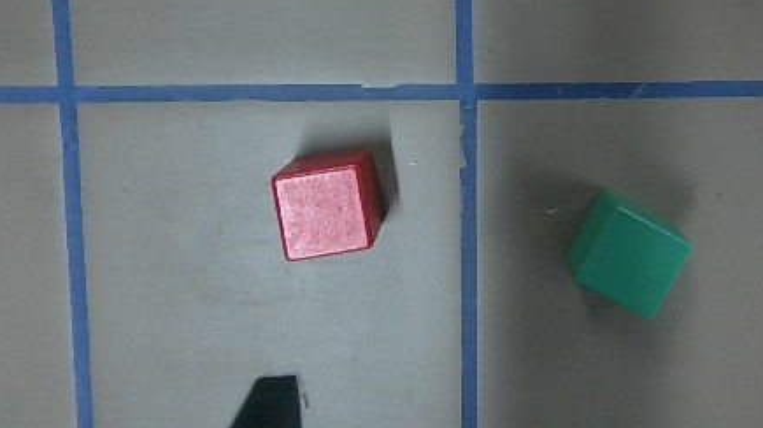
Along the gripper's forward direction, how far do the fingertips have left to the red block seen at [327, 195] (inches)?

11.3 inches

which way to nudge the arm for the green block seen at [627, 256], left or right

right

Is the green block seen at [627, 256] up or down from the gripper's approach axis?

down

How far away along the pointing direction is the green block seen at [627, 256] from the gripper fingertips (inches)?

11.2 inches

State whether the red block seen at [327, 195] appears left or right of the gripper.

left

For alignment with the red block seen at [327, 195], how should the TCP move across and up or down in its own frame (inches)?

3.9 inches left / 1.1 inches down

